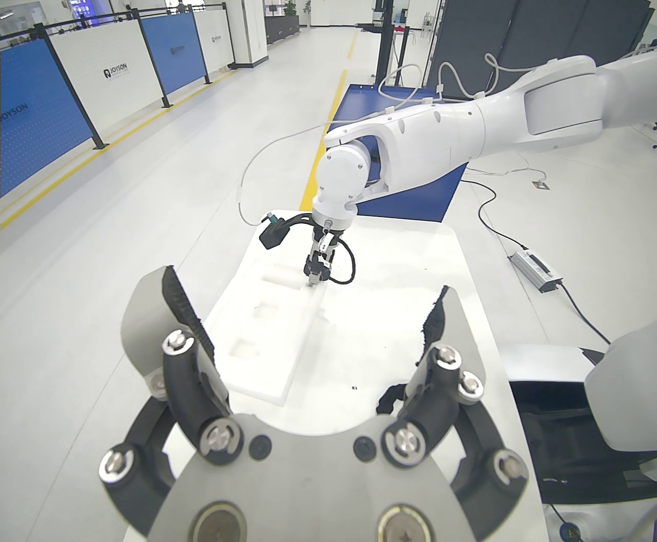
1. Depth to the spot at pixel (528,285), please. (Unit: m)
1.37
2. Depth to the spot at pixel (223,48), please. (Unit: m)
4.64
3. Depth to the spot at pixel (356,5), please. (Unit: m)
5.37
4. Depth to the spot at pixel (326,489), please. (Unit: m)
0.05
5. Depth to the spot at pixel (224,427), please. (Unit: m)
0.06
